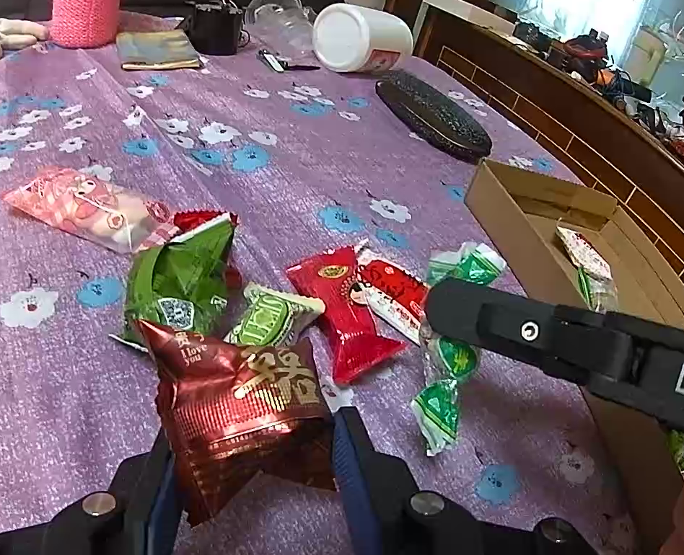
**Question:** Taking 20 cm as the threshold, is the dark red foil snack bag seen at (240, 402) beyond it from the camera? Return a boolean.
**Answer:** false

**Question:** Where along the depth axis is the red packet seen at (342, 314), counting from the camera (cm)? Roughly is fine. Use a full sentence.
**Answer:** From the viewpoint of this photo, the red packet seen at (342, 314) is 18 cm away.

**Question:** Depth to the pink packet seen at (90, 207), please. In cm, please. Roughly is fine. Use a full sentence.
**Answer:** From where the picture was taken, the pink packet seen at (90, 207) is about 18 cm away.

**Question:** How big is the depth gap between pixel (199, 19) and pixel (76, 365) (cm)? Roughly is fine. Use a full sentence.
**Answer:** In this image, pixel (199, 19) is behind pixel (76, 365) by roughly 28 cm.

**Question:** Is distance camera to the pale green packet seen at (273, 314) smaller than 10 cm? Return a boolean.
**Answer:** false

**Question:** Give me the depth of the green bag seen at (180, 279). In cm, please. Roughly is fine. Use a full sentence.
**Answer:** The green bag seen at (180, 279) lies at roughly 16 cm from the camera.

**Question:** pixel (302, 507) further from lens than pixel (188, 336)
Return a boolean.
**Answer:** true

